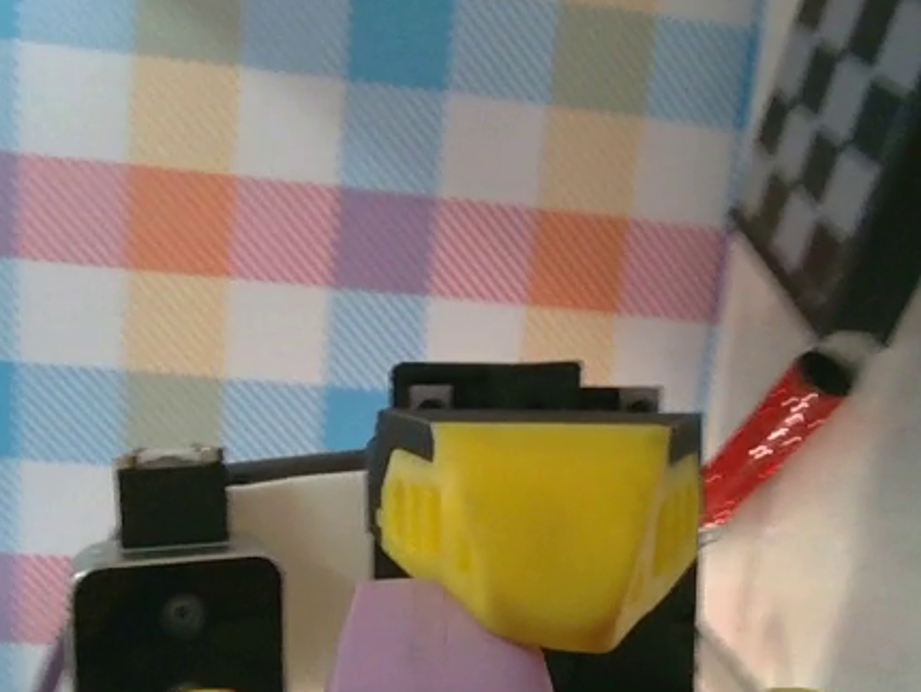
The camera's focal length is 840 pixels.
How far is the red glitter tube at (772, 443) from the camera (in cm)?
57.0
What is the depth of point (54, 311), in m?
0.717
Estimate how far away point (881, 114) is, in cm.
43.8
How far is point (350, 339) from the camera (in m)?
0.751
